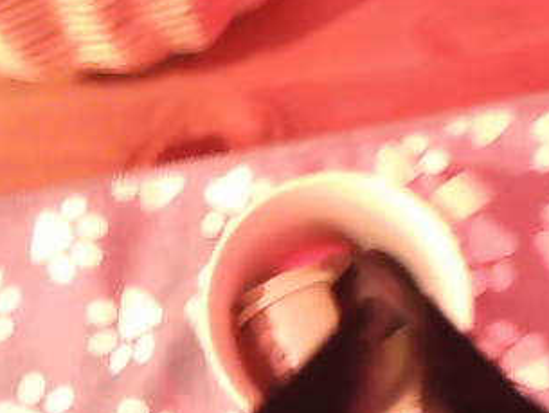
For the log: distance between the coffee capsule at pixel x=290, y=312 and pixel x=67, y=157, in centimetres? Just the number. 12.9
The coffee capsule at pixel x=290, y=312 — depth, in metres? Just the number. 0.300
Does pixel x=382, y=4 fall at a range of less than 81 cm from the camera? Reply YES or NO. YES
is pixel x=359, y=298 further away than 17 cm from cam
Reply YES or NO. YES
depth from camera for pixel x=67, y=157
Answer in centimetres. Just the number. 36.4
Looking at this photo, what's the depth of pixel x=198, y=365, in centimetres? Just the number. 33.4
